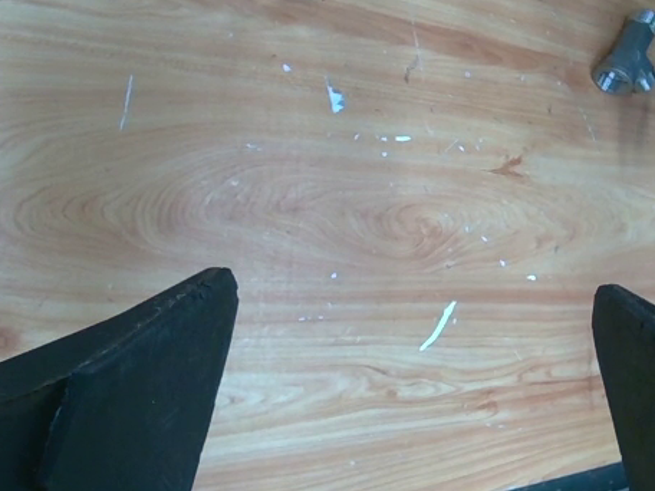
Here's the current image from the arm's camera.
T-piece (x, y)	x=626, y=59
